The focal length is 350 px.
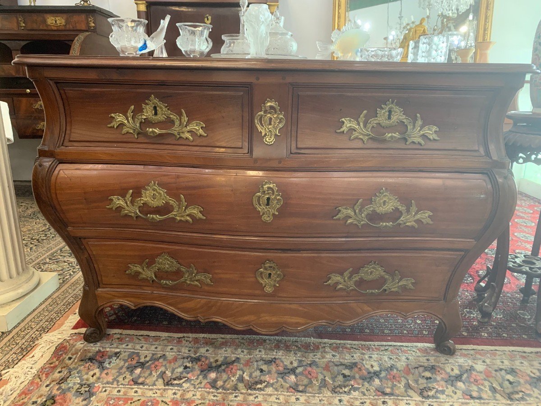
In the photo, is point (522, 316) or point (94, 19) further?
point (94, 19)

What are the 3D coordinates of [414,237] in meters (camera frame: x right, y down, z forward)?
(0.46, 0.11, 1.10)

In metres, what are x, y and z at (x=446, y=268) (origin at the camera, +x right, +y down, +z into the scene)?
(0.58, 0.22, 1.14)

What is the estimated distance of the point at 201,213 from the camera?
3.51ft

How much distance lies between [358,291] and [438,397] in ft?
1.32

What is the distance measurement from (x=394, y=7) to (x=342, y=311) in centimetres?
199

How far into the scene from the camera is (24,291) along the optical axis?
1518 mm

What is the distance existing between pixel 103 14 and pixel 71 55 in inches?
64.8

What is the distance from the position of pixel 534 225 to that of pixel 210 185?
2541mm

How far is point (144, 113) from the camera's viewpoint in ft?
3.36

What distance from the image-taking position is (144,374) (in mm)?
1169

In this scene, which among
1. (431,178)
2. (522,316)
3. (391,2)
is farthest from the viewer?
(391,2)

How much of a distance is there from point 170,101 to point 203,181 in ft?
0.82

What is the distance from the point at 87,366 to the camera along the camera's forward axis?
47.0 inches

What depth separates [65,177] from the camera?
1063 mm

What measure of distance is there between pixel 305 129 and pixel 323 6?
1896mm

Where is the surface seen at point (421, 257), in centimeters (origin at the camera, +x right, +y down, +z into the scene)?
(49, 18, 113)

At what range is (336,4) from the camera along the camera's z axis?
7.87 ft

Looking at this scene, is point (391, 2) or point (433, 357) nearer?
point (433, 357)

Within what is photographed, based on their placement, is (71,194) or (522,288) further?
(522,288)

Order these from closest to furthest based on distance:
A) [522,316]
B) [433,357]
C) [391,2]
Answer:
[433,357] < [522,316] < [391,2]

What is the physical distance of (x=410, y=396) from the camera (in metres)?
1.11

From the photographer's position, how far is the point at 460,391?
1.13 meters
